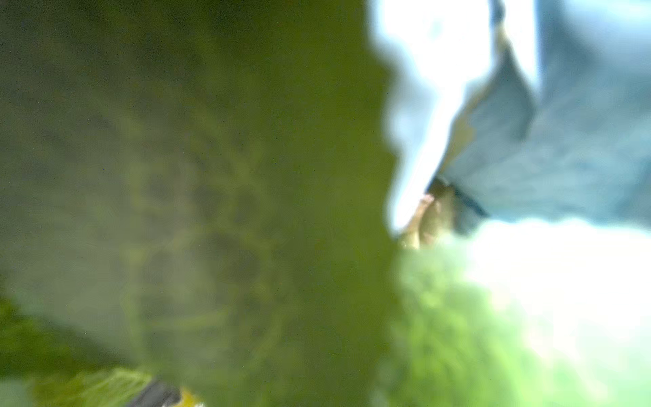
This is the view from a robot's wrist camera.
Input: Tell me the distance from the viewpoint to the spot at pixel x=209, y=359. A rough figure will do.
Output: 6 cm
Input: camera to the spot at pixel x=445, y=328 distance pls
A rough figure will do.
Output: 7 cm
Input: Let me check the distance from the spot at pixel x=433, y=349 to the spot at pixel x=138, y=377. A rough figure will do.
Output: 9 cm
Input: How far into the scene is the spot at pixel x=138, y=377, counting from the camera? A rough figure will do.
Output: 7 cm
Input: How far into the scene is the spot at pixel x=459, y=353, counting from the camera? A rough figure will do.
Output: 6 cm
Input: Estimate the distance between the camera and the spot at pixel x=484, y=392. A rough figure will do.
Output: 6 cm
